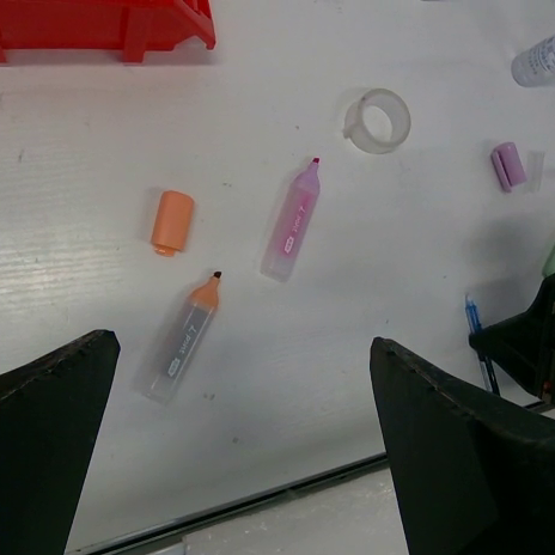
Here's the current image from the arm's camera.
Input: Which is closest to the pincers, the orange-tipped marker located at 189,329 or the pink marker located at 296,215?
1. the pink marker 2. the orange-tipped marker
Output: 2. the orange-tipped marker
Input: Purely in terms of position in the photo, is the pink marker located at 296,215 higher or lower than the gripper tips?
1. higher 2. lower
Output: 1. higher
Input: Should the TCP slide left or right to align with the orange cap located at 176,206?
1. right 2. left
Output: 2. left
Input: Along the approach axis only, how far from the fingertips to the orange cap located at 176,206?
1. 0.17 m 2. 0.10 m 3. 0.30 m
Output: 1. 0.17 m
